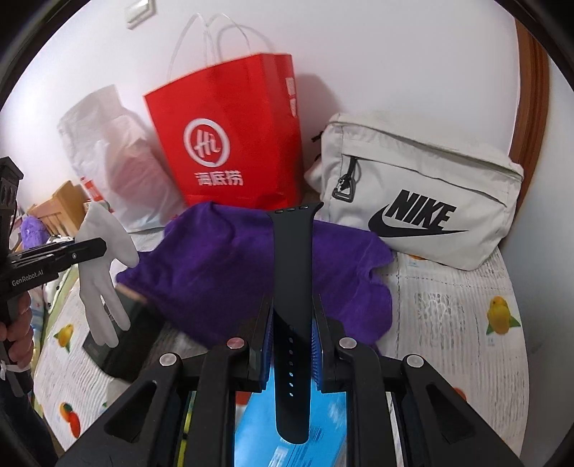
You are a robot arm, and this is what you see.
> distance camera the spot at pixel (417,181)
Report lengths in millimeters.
242
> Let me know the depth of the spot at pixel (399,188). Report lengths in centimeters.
25.3
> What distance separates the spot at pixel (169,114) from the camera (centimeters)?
26.7
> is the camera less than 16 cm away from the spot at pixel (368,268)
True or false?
false
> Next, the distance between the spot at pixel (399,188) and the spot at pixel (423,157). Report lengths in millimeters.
55
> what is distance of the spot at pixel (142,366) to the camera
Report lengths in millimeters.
214
